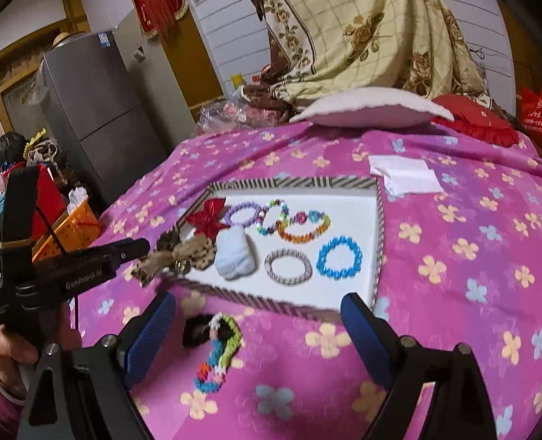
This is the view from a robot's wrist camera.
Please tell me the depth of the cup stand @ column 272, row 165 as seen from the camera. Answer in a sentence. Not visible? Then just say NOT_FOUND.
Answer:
NOT_FOUND
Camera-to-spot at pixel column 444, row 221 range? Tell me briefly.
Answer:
Estimated at 10.5 in.
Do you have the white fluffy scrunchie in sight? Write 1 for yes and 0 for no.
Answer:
1
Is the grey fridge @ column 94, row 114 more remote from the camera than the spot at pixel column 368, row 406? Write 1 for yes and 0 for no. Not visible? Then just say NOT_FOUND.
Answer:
1.
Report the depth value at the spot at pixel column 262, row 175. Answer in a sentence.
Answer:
The camera is 20.2 in from the spot at pixel column 262, row 175.
